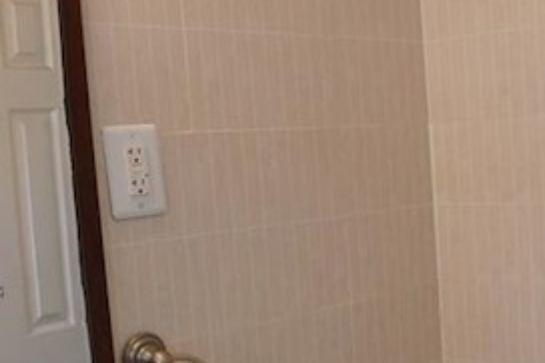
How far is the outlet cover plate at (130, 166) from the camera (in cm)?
136.0
